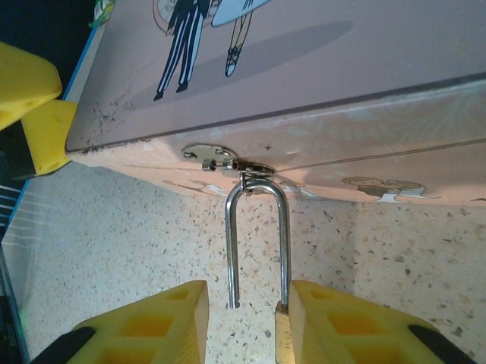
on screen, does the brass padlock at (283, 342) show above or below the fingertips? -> Below.
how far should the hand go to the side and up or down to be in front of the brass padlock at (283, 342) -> Right 1.5 cm and down 3.8 cm.
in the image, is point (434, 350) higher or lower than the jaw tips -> Lower.
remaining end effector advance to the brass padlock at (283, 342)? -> 1.1 cm.
